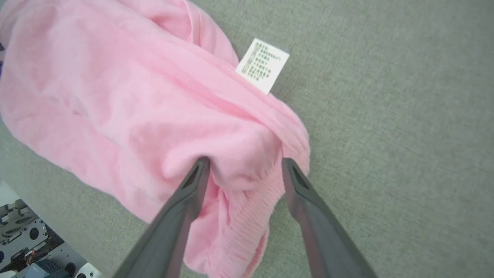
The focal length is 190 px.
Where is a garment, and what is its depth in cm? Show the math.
Location: (115, 96)
Opposite edges: (92, 187), (215, 23)
Span in the image = √((215 - 92)² + (187 - 23)²) = 205 px
Actual span ≈ 16.5 cm
Depth = focal length × actual span / span in the image = 190 × 16.5 / 205 = 15.3 cm
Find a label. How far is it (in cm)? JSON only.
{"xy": [263, 65], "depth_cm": 12.4}
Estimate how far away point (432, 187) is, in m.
0.126
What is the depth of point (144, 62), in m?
0.145
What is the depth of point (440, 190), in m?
0.125
